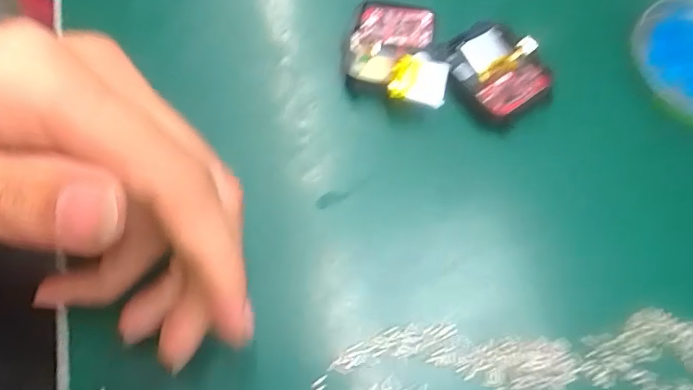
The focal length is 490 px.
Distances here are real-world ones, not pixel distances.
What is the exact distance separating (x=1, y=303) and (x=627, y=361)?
26.8cm

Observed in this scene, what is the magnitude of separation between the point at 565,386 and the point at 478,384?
0.030 m

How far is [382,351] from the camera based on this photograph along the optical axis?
17.1cm

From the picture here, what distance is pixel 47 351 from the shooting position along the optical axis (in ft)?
0.770

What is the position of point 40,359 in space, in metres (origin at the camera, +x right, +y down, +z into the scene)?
(-0.145, 0.078, 0.233)

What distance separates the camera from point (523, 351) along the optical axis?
6.83 inches

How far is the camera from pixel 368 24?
8.32 inches

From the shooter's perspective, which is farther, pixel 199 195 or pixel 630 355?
pixel 630 355

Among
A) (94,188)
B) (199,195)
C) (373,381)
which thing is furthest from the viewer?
(373,381)

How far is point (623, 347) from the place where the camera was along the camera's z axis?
176mm

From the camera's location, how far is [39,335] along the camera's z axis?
23.5cm

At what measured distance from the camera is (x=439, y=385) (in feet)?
0.552

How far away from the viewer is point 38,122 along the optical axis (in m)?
0.106

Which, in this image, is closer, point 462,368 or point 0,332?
point 462,368

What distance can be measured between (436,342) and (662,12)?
0.630ft

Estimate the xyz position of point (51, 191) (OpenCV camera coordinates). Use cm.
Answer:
(-6.1, -0.1, 10.2)

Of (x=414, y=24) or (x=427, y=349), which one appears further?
(x=414, y=24)

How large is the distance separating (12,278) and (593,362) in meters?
0.254

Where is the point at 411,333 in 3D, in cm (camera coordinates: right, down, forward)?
(2.3, 4.9, 17.4)

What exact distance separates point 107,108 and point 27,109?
0.051 ft

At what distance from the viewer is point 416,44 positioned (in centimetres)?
21.1

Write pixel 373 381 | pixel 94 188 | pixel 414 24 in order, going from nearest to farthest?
1. pixel 94 188
2. pixel 373 381
3. pixel 414 24

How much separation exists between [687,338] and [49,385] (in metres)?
0.271
